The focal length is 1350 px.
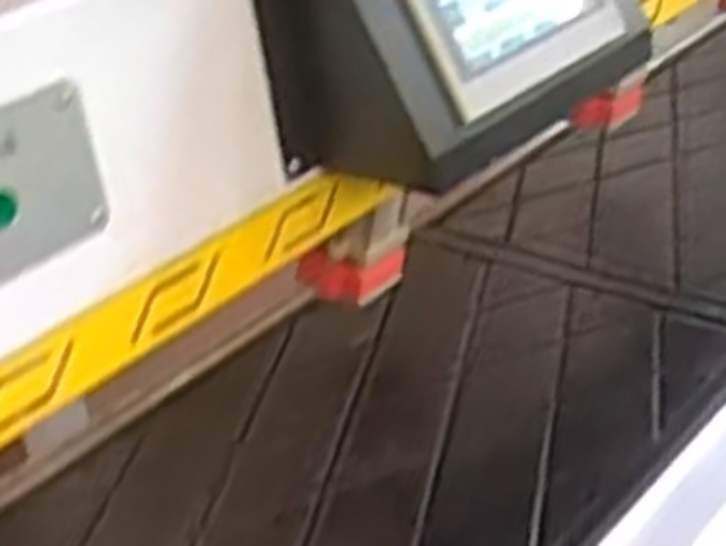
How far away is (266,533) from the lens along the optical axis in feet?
3.668

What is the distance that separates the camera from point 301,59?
945mm

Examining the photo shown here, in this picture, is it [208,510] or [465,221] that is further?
[465,221]

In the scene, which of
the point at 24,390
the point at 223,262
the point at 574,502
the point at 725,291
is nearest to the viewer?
the point at 24,390

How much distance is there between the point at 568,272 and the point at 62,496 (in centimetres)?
52.5

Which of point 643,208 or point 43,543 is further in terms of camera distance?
point 643,208

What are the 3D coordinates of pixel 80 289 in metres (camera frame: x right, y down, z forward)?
(-0.172, 0.008, 0.871)

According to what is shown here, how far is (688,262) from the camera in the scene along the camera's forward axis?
1370mm

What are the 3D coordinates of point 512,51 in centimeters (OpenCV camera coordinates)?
(10.8, -16.1, 97.5)

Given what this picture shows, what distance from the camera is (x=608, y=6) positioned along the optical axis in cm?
105.1

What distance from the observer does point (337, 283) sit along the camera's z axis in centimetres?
127.8

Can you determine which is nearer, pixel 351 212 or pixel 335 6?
pixel 335 6

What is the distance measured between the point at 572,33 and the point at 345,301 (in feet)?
1.303

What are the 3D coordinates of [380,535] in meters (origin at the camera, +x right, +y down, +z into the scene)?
(0.016, 0.201, 1.079)

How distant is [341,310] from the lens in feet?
4.374

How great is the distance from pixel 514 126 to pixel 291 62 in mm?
163

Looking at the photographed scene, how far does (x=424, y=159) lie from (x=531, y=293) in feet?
1.462

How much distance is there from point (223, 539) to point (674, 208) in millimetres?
630

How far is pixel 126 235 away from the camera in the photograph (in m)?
0.884

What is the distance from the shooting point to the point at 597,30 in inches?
41.10

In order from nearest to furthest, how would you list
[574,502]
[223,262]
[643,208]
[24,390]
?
1. [24,390]
2. [223,262]
3. [574,502]
4. [643,208]

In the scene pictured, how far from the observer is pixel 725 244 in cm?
137.5

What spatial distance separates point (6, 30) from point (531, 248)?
29.75 inches
